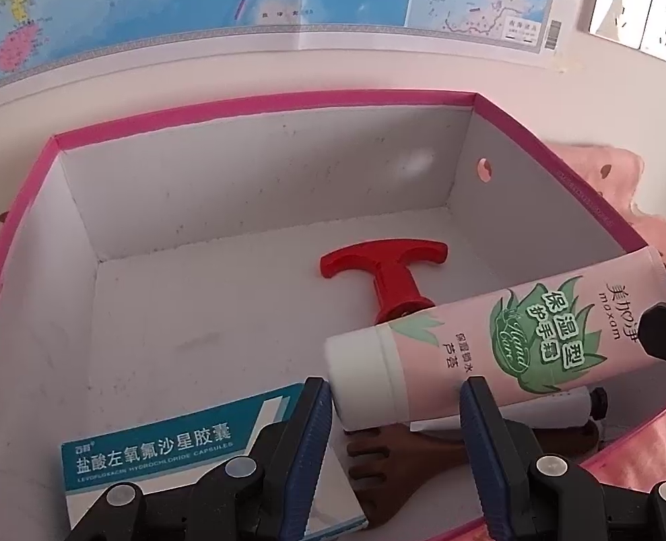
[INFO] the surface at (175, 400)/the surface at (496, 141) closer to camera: The surface at (175, 400)
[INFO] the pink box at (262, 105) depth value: 0.238 meters
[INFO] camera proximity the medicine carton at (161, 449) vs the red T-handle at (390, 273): The medicine carton
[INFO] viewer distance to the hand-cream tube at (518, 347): 0.120 meters
